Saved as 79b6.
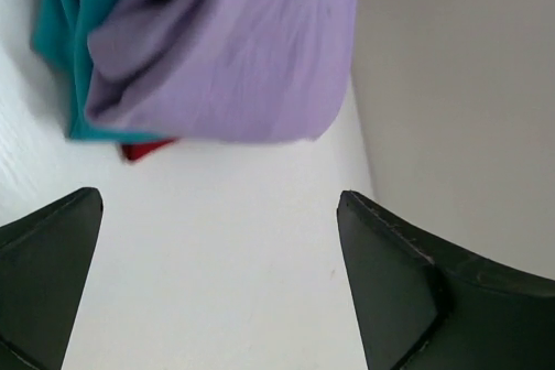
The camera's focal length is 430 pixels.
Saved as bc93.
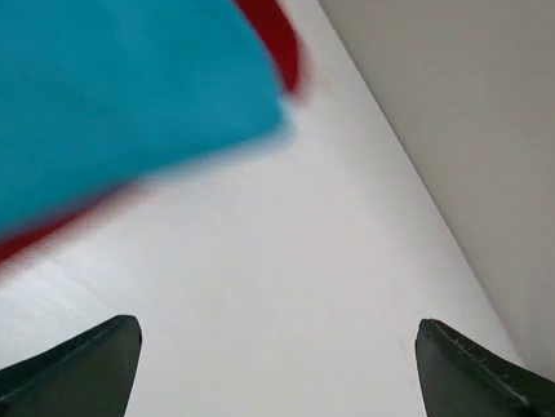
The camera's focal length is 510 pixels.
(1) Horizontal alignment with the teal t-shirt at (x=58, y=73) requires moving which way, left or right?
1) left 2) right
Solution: 1) left
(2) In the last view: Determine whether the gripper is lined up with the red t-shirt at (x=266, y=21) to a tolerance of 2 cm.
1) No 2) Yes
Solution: 1) No
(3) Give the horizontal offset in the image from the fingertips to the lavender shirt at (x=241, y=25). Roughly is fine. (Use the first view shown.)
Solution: 1 cm to the right
